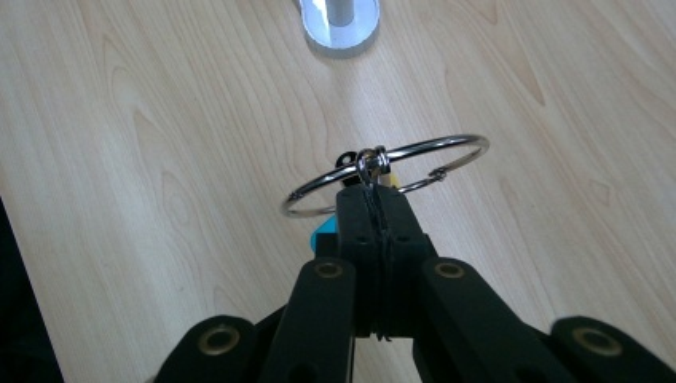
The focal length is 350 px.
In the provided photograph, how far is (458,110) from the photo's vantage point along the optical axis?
10.03 inches

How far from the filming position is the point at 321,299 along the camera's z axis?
0.209ft

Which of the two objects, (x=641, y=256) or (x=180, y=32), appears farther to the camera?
(x=180, y=32)

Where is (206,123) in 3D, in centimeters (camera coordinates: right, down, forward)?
(-10.1, -5.2, 26.6)

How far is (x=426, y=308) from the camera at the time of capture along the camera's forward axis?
69 mm

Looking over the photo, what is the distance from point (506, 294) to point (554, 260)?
0.041m

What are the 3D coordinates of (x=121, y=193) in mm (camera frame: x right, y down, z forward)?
(-166, 2, 265)

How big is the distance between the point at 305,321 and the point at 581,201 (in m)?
0.257

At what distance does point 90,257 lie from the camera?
26.2 cm

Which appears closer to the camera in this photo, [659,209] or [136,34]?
[659,209]

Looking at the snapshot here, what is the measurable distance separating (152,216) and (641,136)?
14.23 inches

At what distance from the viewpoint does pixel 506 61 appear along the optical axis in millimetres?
255

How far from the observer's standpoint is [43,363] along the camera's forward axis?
0.949 feet

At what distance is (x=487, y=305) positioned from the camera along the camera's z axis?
0.061 metres

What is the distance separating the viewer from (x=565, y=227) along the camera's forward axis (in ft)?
0.796

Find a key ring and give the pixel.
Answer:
(388,173)

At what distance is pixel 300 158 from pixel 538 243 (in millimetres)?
180
